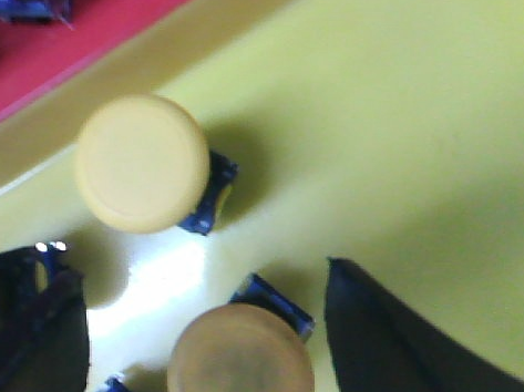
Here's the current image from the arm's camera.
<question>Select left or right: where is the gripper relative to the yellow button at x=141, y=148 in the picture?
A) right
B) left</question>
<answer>A</answer>
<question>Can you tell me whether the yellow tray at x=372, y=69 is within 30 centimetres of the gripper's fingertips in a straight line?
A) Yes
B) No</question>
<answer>A</answer>
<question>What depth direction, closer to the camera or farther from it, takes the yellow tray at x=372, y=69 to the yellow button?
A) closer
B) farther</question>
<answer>A</answer>
